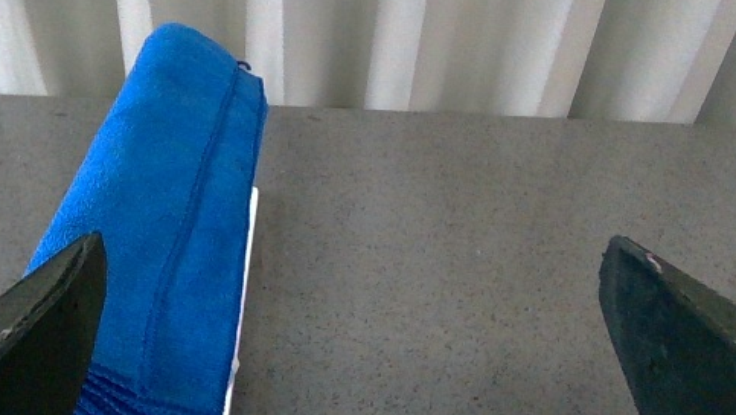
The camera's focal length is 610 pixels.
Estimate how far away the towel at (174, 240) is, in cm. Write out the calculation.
Physical size ≈ 10.8 cm
Edge pixels: (50, 226), (250, 249)
Apparent size = √((250 − 50)² + (249 − 226)²) = 201 px
Depth = focal length × physical size / apparent size = 610 × 10.8 / 201 = 32.8 cm
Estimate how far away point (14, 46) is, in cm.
67.1
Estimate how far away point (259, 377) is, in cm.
40.3
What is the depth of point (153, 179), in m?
0.340
